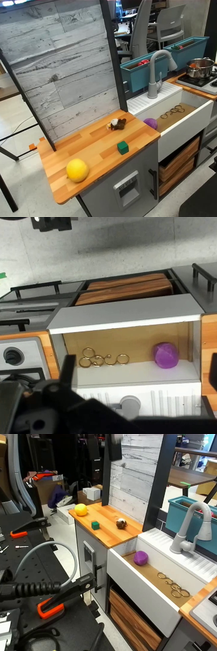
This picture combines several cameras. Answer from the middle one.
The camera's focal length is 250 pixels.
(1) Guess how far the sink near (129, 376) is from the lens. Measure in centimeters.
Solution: 62.7 cm
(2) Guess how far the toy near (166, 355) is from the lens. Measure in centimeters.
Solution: 61.7 cm
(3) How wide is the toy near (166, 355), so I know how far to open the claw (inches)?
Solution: 2.5 in
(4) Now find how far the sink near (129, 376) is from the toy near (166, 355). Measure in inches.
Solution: 4.2 in
